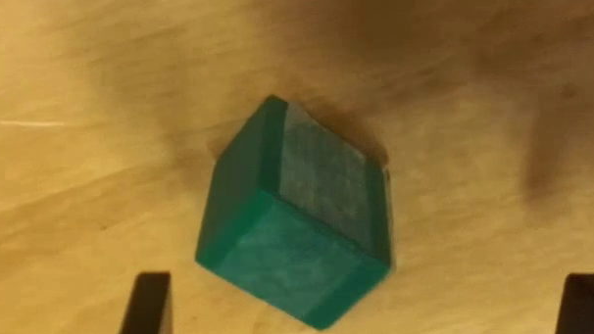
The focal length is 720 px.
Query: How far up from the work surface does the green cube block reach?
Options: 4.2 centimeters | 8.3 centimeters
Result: 4.2 centimeters
